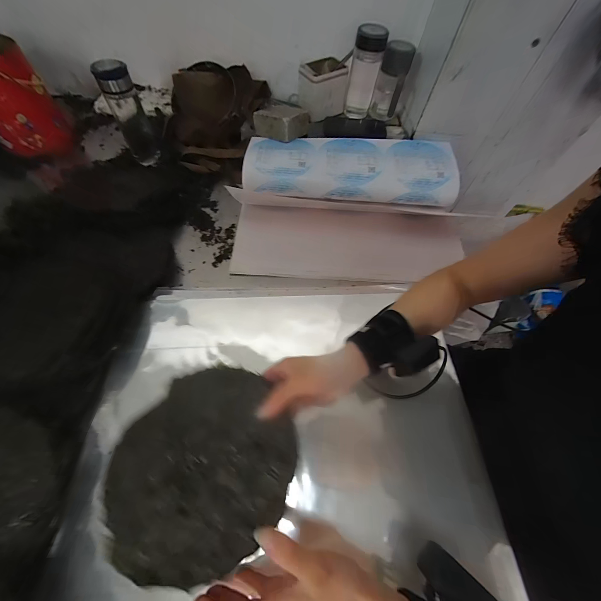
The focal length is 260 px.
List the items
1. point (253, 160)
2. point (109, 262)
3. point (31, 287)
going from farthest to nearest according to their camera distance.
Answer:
point (253, 160) → point (109, 262) → point (31, 287)

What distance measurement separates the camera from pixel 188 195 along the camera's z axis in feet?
2.00

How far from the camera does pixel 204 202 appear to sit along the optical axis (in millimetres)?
606

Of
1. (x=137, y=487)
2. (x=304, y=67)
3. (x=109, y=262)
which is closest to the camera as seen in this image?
(x=137, y=487)

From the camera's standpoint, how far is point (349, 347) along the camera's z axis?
349 millimetres

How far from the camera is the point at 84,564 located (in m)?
0.29

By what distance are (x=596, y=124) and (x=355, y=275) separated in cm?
75.0

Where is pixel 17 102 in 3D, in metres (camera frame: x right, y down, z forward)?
(-0.604, -0.423, 0.558)

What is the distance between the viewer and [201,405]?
312 millimetres

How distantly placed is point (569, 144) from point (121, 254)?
3.683 ft

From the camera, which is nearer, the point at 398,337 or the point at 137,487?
the point at 137,487

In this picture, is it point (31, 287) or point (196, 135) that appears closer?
point (31, 287)

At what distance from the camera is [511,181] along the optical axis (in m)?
0.81

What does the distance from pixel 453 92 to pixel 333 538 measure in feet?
2.95

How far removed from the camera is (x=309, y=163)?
1.923 ft

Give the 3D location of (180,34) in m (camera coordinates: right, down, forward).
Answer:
(-0.306, -0.675, 0.663)

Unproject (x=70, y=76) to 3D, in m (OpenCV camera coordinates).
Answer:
(-0.653, -0.636, 0.742)

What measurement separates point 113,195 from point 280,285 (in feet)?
1.34

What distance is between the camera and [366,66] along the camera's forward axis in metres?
0.67

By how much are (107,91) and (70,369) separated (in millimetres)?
536

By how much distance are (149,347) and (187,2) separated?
0.78 m

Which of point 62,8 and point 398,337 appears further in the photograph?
point 62,8

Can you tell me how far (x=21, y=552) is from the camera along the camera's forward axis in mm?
262
